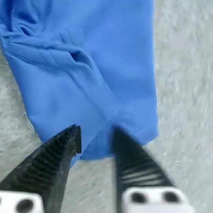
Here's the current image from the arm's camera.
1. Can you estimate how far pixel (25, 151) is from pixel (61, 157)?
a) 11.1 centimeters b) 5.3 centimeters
a
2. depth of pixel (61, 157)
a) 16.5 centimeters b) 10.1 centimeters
b
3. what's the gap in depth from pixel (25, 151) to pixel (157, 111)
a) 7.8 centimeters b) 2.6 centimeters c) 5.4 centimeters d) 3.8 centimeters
a
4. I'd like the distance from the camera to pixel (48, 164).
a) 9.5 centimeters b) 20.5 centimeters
a
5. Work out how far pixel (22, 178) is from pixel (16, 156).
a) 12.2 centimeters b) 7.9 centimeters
a
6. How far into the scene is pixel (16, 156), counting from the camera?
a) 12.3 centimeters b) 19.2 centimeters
b
